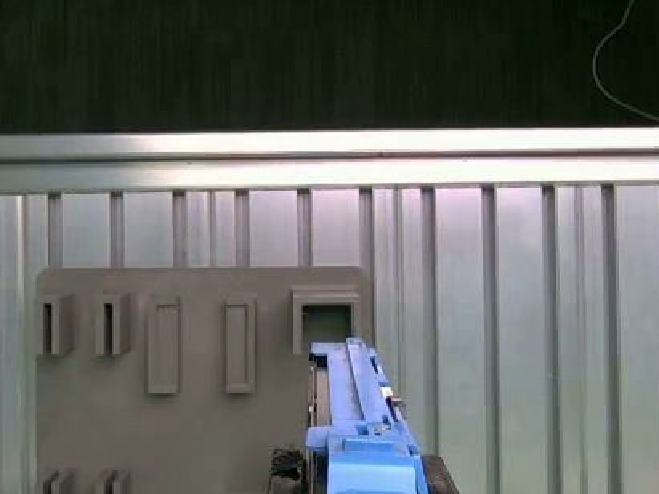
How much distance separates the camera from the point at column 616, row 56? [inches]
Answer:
49.8 inches
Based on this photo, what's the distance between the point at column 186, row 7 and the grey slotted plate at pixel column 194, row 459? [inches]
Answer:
40.7 inches
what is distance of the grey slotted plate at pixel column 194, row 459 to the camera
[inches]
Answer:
15.7 inches
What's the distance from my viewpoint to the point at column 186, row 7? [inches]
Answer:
47.8 inches
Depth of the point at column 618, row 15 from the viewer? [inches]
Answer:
49.7 inches
